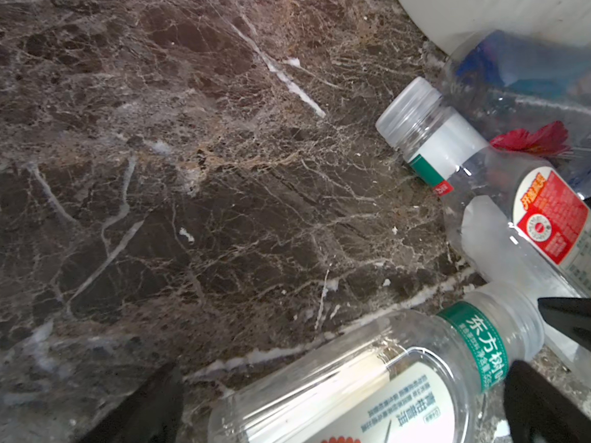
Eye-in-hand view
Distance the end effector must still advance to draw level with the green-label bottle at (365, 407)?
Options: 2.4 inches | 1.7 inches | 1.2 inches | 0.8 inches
0.8 inches

